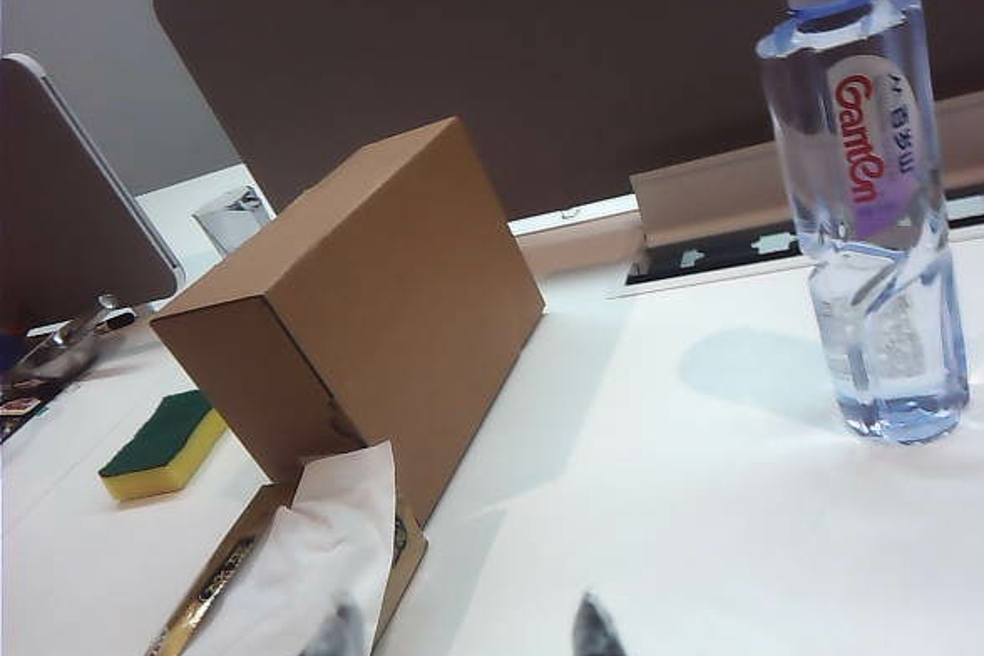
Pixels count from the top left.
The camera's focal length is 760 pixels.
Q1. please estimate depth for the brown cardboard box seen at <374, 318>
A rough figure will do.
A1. Approx. 437 mm

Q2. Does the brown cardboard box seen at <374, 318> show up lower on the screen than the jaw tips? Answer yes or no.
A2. No

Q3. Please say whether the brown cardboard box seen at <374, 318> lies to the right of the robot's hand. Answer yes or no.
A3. No

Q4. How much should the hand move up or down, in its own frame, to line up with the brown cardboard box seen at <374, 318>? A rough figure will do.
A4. Down: 150 mm

